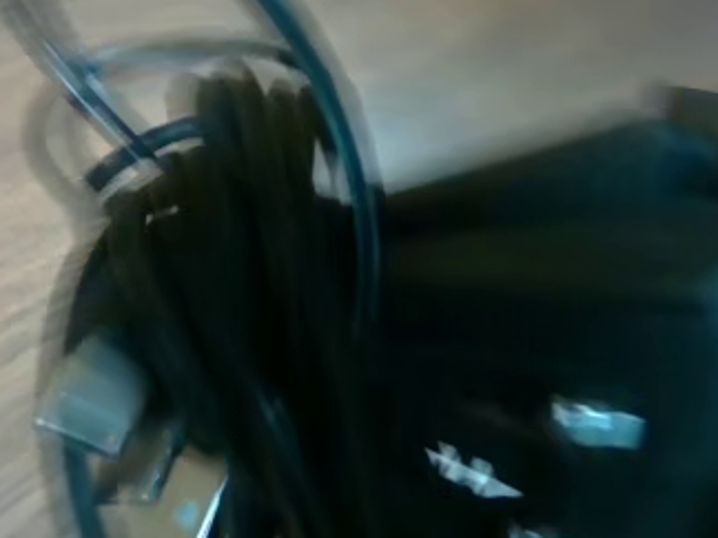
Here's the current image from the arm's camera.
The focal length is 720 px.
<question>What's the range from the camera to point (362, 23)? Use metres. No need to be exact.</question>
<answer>0.40 m, roughly.</answer>
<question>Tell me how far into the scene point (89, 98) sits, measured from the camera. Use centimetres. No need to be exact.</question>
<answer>Depth: 31 cm.</answer>
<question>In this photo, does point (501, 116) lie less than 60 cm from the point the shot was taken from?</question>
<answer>Yep</answer>
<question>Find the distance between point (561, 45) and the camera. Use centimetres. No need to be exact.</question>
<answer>Maybe 49 cm.</answer>
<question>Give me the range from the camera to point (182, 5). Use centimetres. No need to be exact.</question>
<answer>Roughly 35 cm.</answer>
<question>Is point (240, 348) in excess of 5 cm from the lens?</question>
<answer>Yep</answer>
